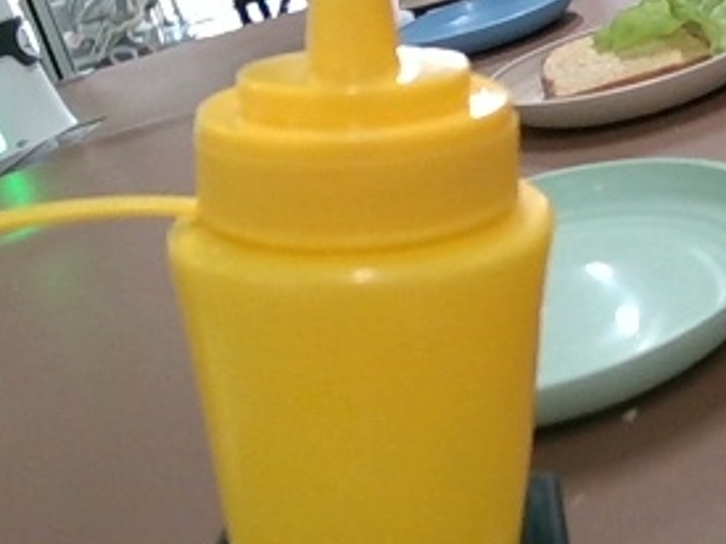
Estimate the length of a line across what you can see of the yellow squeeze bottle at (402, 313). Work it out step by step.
Physical span ~ 3.9 cm
Opposite edges: (179, 295), (537, 324)
Span in pixels = sqrt((537 - 179)**2 + (324 - 295)**2) = 359 px
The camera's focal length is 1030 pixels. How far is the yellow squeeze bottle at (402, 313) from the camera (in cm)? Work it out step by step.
Depth = focal length * physical span / span in pixels = 1030 * 3.9 / 359 = 11.2 cm
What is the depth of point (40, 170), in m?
1.049
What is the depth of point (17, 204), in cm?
92.5
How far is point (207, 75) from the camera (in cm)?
135.6
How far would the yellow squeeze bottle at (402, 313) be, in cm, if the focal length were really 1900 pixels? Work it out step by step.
Depth = focal length * physical span / span in pixels = 1900 * 3.9 / 359 = 20.6 cm
